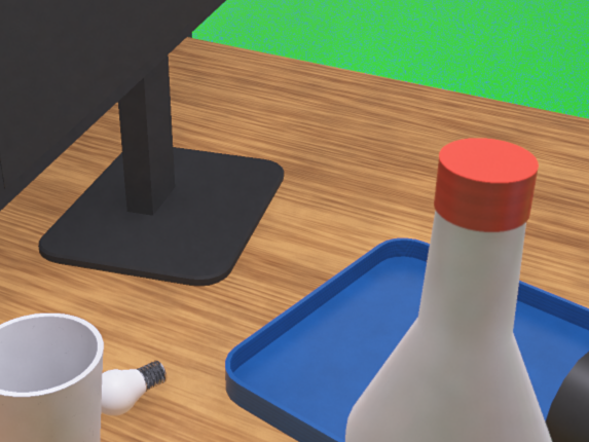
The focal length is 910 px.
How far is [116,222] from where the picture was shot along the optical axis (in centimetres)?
80.6

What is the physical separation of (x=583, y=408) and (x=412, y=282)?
29.3 cm

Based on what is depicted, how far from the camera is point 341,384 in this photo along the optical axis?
2.091 ft

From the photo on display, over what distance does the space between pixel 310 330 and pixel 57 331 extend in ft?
0.693

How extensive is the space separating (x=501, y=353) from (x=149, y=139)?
1.740 feet

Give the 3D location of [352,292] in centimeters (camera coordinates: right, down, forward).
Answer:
(4.6, 5.7, 73.3)

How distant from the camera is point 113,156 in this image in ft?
3.076

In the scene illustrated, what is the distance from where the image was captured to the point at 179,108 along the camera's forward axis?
104.5cm

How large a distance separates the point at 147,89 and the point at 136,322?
0.197 m

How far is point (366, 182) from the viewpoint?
0.901m

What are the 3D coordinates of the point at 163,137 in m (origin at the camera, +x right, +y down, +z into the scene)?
(-0.116, -0.075, 0.815)

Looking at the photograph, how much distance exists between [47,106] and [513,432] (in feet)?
1.258

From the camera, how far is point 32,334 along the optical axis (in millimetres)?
544

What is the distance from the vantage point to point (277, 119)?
3.359ft

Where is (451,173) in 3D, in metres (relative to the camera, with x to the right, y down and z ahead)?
(0.047, -0.014, 0.272)

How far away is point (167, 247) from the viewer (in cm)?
77.3

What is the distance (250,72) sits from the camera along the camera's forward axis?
3.755ft

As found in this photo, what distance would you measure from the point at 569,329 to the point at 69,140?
1.296 ft
